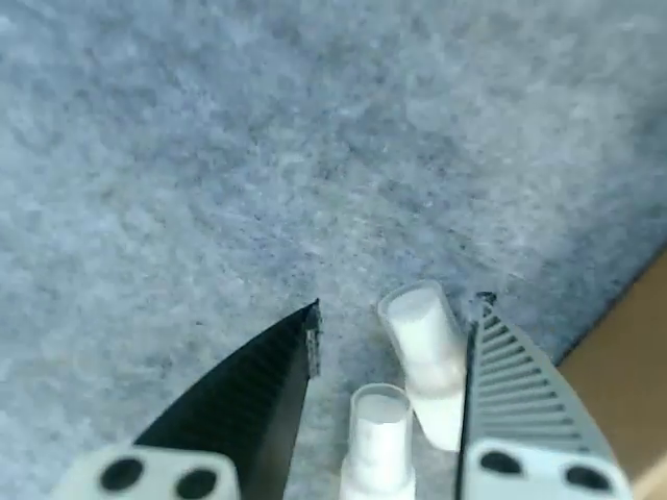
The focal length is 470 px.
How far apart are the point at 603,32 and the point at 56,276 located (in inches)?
5.82

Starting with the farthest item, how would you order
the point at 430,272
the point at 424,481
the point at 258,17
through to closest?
the point at 424,481, the point at 430,272, the point at 258,17

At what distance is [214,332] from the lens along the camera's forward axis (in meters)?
0.133

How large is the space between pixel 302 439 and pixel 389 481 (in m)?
0.029

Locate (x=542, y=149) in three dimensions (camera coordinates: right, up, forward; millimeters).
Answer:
(50, 24, 113)

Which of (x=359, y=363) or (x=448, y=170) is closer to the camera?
(x=448, y=170)

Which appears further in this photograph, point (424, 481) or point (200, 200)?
point (424, 481)

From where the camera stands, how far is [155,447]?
8.1cm

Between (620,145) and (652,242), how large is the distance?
0.028 m

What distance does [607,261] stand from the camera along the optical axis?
123mm

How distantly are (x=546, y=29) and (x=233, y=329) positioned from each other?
10.7 cm

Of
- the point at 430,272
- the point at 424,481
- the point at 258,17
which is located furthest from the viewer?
the point at 424,481

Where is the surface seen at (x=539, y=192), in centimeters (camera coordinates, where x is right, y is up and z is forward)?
(5.1, 1.4, 11.7)

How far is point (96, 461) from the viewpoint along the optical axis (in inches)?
2.97

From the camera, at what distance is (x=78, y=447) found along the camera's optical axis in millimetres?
150

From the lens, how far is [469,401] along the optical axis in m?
0.091

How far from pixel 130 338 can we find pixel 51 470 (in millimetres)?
61

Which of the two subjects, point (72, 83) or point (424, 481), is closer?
point (72, 83)

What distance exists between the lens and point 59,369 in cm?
13.9

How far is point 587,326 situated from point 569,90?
0.208ft

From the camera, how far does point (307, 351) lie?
12.3 cm

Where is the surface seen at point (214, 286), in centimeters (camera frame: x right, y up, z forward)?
(-3.3, -1.0, 12.8)

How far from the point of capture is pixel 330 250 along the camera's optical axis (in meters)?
0.124
